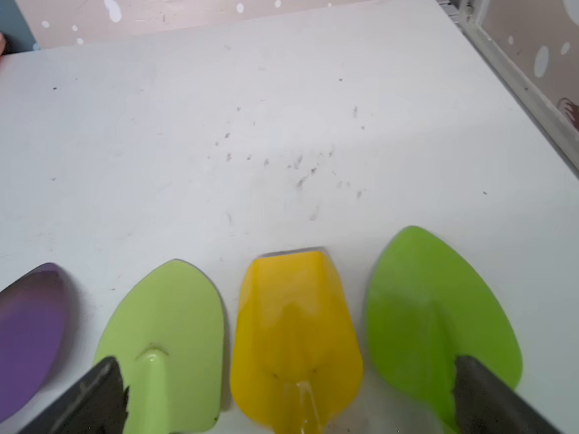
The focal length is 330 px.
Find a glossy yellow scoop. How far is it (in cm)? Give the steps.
Location: (298, 362)
Endpoints: (231, 366), (362, 366)
Size in the image = 362 − 231 = 131 px
Actual size ≈ 6.5 cm
Distance = focal length × actual size ÷ size in the image = 330 × 6.5 ÷ 131 = 16.4 cm
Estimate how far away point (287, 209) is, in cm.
25.2
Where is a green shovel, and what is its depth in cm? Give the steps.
Location: (437, 318)
Endpoints: (390, 384), (503, 312)
Size in the image = √((503 − 390)² + (384 − 312)²) = 134 px
Actual size ≈ 7.4 cm
Distance = focal length × actual size ÷ size in the image = 330 × 7.4 ÷ 134 = 18.2 cm
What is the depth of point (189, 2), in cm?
44.9
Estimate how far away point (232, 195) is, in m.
0.26
